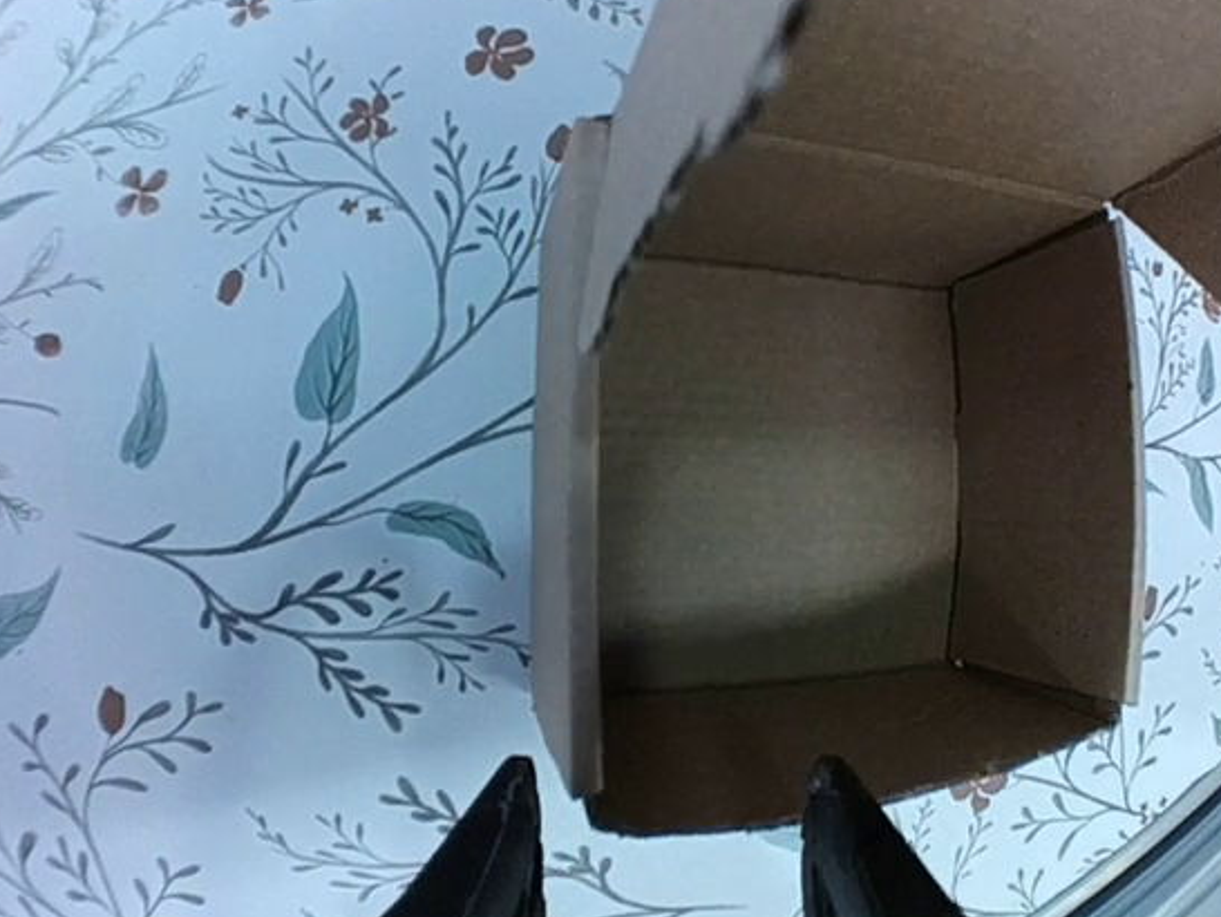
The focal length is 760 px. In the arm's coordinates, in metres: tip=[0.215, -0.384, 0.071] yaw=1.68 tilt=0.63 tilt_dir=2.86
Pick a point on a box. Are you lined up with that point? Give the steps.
Box: pixel (841, 448)
Going straight down, the gripper lands at: (615, 717)
Error right in the image: about 0.057 m
Error up in the image: about 0.053 m
Image right, in the arm's axes = (cos(yaw), sin(yaw)) = (cos(1.68), sin(1.68)) = (-0.109, 0.994)
Image up, in the arm's axes = (-sin(yaw), cos(yaw)) = (-0.994, -0.109)
Move = error right * image right + error up * image up = 0.057 * (-0.109, 0.994) + 0.053 * (-0.994, -0.109) = (-0.059, 0.051) m
Target = tip + move = (0.215, -0.384) + (-0.059, 0.051) = (0.156, -0.333) m
Distance to move = sqrt((-0.059)^2 + 0.051^2) = 0.078 m
Lined up (within 0.02 m)? 0.078 >= 0.02, so no
